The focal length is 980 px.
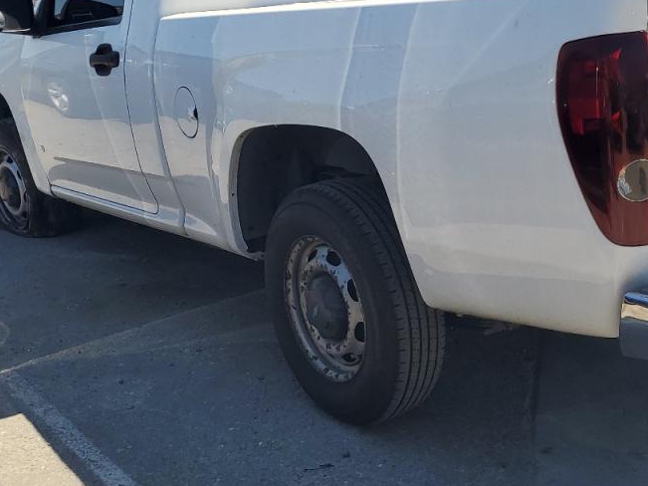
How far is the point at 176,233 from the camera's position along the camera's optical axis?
4487mm

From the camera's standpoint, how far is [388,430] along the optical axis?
3.57m

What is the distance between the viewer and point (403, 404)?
132 inches

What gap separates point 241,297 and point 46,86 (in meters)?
1.48

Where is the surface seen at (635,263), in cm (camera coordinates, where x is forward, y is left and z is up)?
(248, -81, -5)

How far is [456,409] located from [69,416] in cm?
150

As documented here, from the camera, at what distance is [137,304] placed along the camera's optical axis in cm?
508

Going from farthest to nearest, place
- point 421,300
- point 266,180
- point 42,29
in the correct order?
point 42,29, point 266,180, point 421,300

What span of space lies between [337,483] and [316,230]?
84 centimetres

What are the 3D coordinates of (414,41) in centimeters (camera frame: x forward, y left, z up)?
(278, -26, 58)

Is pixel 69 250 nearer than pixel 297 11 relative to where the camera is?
No

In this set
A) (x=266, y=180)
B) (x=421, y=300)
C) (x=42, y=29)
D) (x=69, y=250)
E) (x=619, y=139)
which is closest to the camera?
(x=619, y=139)

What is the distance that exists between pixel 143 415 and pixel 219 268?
67.3 inches

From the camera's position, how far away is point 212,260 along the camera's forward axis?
5.68 meters

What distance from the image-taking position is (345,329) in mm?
3464

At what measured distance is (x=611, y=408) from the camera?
3.58 metres

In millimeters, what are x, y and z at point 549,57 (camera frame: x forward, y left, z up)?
(2411, -567, 467)

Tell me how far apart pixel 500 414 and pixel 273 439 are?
0.83m

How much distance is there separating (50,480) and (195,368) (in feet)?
2.90

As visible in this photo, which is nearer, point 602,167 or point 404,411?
point 602,167

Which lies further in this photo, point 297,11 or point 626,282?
point 297,11

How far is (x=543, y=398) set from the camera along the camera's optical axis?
3.71m

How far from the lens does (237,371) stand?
4190mm
